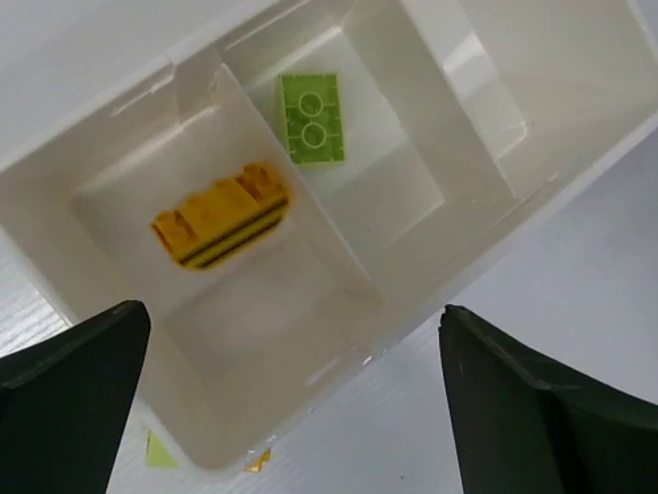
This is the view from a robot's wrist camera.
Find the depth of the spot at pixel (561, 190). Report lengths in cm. 24.0 cm
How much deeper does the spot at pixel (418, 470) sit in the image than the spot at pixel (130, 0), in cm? 6.1 cm
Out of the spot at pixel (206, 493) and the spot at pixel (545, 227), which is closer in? the spot at pixel (206, 493)
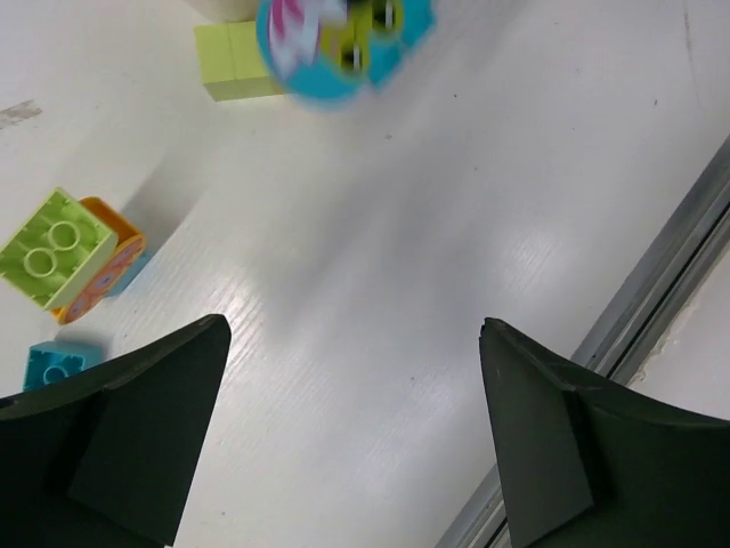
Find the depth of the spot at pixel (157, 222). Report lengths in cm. 27.9 cm
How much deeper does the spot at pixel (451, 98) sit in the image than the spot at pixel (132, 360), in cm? 19.3 cm
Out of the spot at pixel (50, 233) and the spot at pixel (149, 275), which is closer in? the spot at pixel (50, 233)
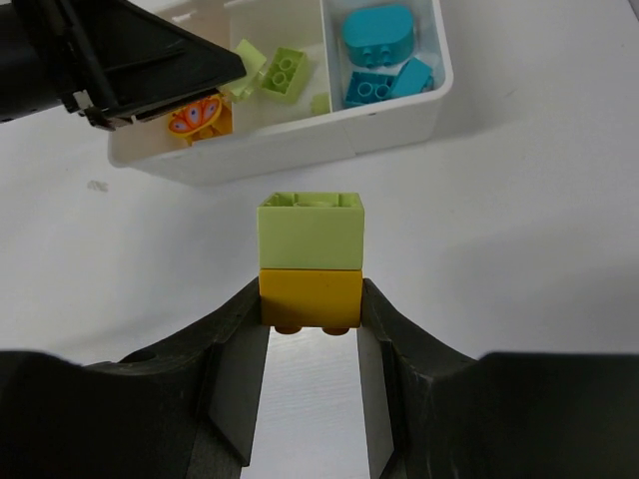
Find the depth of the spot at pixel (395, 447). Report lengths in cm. 6.5 cm
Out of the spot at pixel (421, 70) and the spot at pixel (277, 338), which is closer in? the spot at pixel (421, 70)
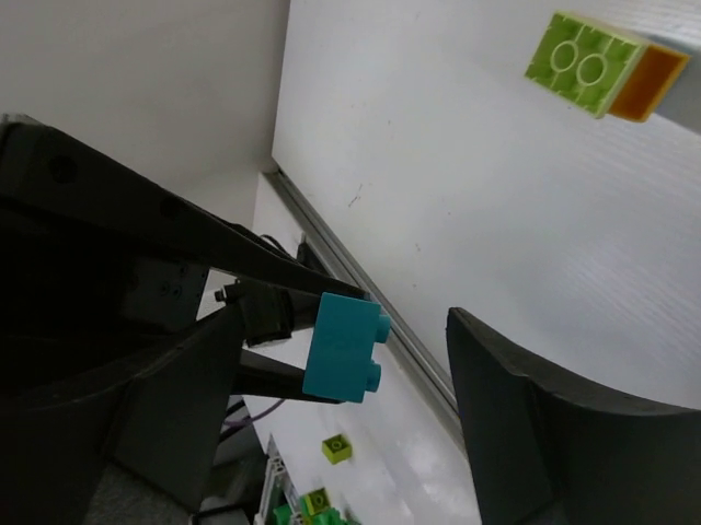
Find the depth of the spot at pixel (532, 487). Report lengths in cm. 7.4 cm
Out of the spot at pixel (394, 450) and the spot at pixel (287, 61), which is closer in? the spot at pixel (394, 450)
